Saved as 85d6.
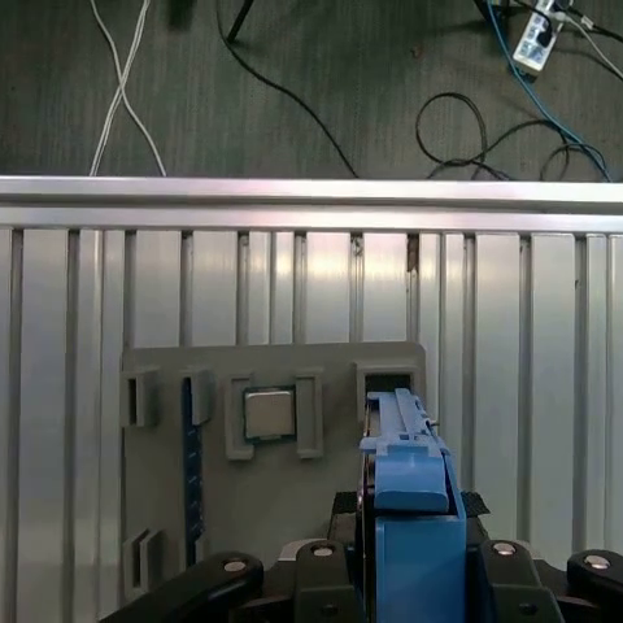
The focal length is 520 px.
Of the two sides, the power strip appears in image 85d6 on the right.
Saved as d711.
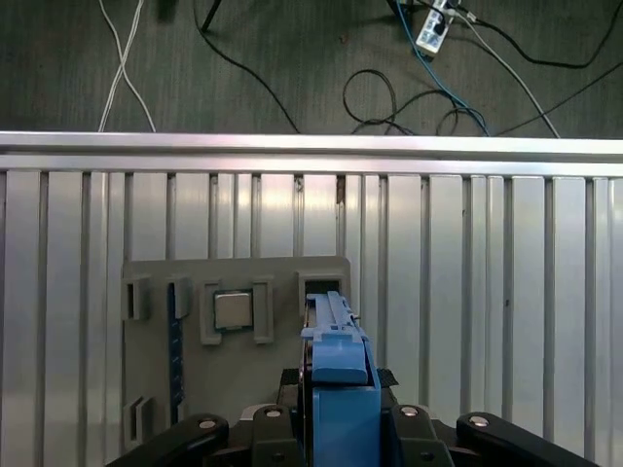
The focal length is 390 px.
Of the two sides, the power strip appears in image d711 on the right.
